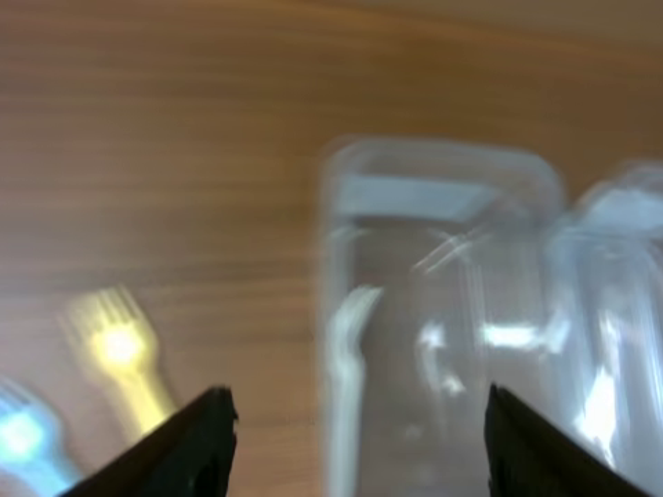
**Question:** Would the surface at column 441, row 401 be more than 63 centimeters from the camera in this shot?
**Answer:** no

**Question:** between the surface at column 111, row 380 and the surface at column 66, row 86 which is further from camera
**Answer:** the surface at column 66, row 86

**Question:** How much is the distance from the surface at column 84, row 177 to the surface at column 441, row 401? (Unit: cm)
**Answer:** ~28.4 centimeters

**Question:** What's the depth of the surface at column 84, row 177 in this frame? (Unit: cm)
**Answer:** ~31.2 centimeters

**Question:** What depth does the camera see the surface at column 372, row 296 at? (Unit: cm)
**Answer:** ~31.4 centimeters

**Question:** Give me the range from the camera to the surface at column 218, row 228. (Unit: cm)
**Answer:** ~31.4 centimeters

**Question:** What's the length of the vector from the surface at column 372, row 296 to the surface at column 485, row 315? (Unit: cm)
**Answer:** ~8.6 centimeters

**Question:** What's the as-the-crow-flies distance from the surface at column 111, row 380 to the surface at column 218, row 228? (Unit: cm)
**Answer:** ~11.4 centimeters

